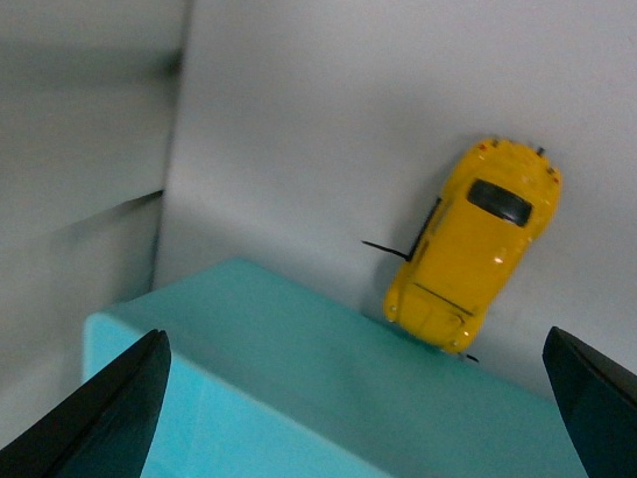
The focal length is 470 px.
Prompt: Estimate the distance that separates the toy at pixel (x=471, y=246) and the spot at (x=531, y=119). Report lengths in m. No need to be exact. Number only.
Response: 0.07

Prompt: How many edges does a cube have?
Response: 12 edges

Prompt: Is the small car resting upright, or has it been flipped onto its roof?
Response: Upright

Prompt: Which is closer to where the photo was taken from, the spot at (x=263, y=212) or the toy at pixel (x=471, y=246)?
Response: toy at pixel (x=471, y=246)

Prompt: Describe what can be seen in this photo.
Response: A small yellow toy car sits on a plain pale surface, right beside a turquoise box-like object. Two dark gripper fingers reach in from the lower corners. A pale, out-of-focus area fills the left side.

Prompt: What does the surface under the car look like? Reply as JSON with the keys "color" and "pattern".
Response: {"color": "light grey", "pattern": "plain"}

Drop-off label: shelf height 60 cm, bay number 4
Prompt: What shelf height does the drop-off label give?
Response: 60 cm

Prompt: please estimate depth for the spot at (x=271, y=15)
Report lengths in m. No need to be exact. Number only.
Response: 0.24

